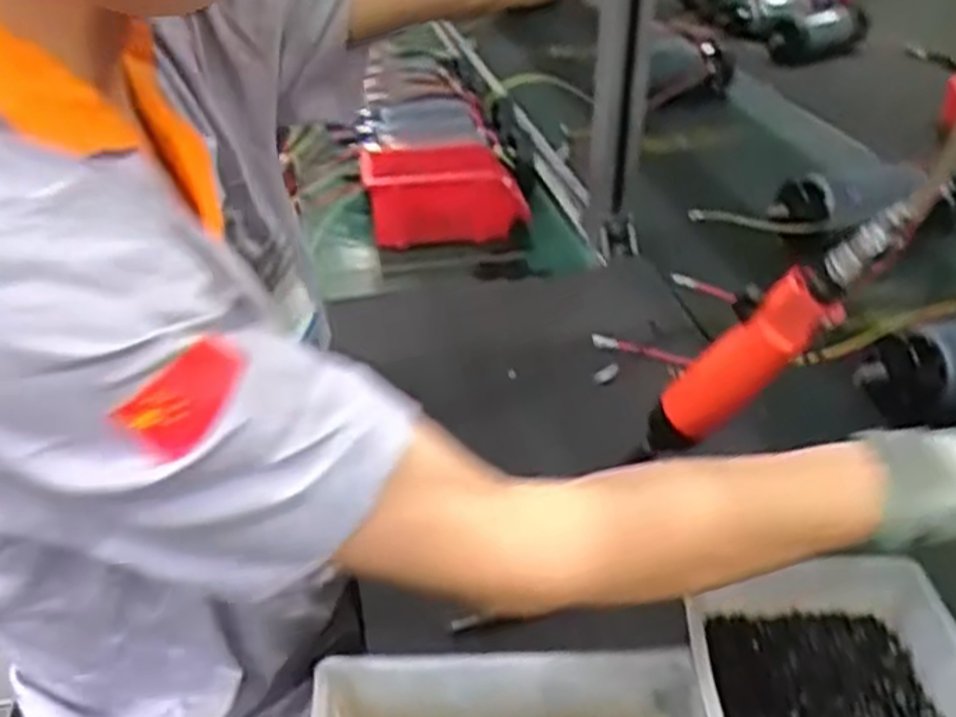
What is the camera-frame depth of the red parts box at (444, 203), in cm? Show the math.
Opposite edges: (368, 205), (524, 194)
Physical size parallel to the image plane ≈ 17.8 cm
Size in pixels = √((524 − 368)² + (205 − 194)²) = 156 px
Focal length ≈ 940 px
Depth = focal length × physical size / size in pixels = 940 × 17.8 / 156 = 107.3 cm
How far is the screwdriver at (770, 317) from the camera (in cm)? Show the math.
Opposite edges: (640, 452), (907, 210)
Physical size parallel to the image plane ≈ 21.3 cm
Size in pixels = √((907 − 640)² + (452 − 210)²) = 360 px
Depth = focal length × physical size / size in pixels = 940 × 21.3 / 360 = 55.6 cm
